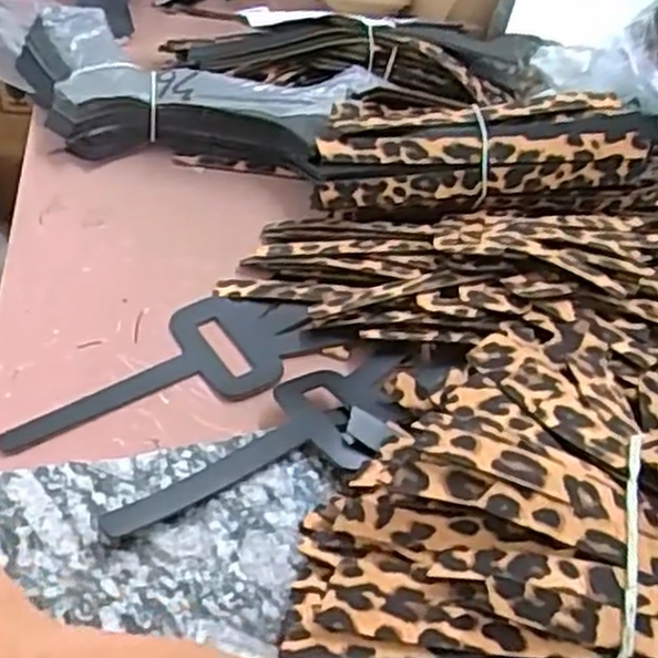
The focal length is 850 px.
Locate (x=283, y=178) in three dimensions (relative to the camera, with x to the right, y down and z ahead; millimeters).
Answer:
(-27, -88, 504)

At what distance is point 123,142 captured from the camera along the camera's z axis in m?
0.49

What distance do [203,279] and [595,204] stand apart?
0.22 metres

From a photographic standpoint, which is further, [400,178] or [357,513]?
[400,178]

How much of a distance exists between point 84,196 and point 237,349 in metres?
0.14

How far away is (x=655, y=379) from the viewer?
1.259 feet

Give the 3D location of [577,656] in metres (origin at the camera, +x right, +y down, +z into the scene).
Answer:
(0.081, 0.107, 0.277)

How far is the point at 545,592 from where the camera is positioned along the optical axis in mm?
280

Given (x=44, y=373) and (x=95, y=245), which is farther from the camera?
(x=95, y=245)

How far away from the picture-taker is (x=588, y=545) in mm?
288

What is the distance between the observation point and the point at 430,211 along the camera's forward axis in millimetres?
467

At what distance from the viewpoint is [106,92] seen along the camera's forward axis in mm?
479

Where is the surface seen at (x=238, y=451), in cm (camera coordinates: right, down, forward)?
(-3.8, 5.1, 35.6)

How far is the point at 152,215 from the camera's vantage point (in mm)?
470

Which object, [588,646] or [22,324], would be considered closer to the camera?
[588,646]

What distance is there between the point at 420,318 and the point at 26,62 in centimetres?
28.8

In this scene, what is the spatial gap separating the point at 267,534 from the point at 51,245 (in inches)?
7.97

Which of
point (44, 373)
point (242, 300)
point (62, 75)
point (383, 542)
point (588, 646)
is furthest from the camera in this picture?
point (62, 75)

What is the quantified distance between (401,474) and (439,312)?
0.12 m

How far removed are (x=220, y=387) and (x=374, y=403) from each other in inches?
2.90

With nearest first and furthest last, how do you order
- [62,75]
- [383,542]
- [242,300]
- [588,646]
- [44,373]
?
[588,646], [383,542], [44,373], [242,300], [62,75]

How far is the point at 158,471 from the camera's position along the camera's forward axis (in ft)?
1.14

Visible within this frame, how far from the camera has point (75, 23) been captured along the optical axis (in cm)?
49.3
